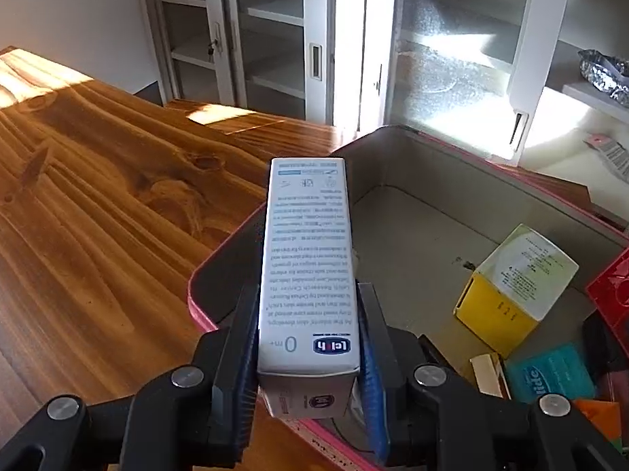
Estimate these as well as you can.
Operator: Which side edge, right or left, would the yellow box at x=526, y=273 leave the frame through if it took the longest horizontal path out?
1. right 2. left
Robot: 2
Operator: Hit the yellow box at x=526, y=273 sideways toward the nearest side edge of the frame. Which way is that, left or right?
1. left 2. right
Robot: 2
